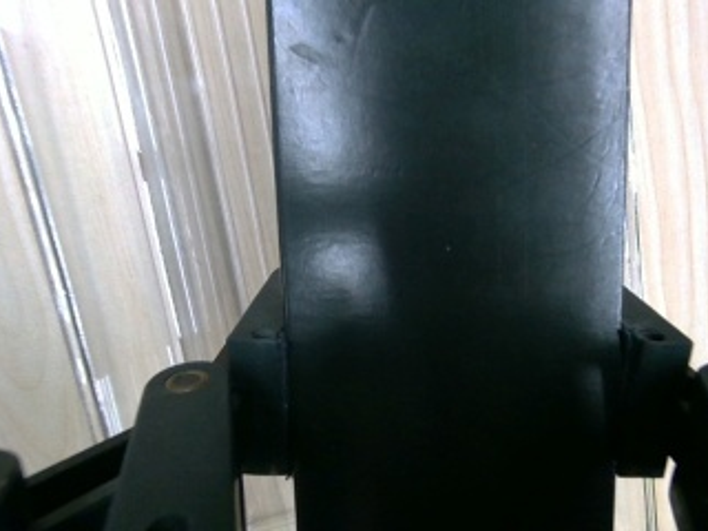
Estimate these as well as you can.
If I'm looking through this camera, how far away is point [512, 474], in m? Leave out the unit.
0.07
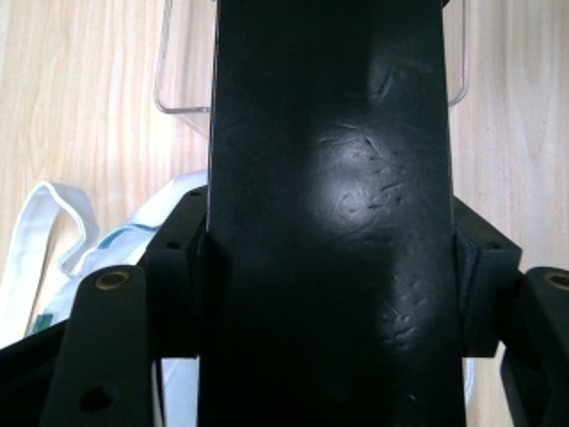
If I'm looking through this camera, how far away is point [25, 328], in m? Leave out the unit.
0.30
